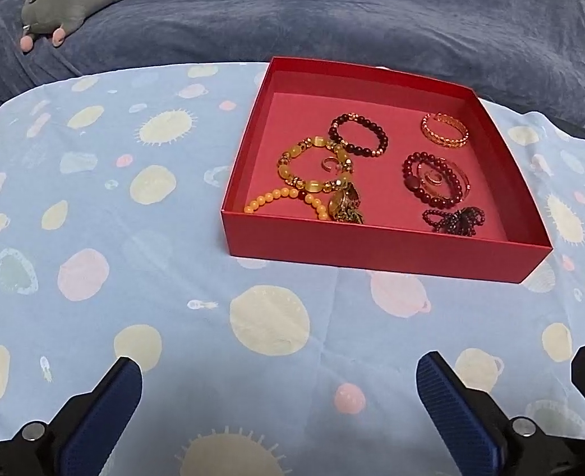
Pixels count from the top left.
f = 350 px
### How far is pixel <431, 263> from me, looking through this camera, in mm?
~233 mm

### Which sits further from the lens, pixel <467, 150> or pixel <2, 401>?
pixel <467, 150>

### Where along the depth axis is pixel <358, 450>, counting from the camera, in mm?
~171 mm

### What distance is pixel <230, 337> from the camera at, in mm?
~212 mm

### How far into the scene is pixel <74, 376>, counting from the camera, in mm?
~185 mm

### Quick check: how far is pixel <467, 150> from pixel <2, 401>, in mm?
~501 mm

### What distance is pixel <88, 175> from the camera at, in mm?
~303 mm

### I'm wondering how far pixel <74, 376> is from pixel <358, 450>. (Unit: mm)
~190 mm

